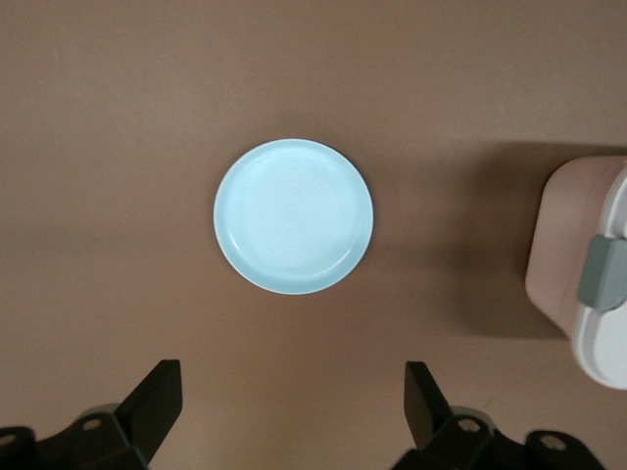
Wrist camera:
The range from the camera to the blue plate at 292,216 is 18 inches.
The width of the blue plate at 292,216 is 7 inches.
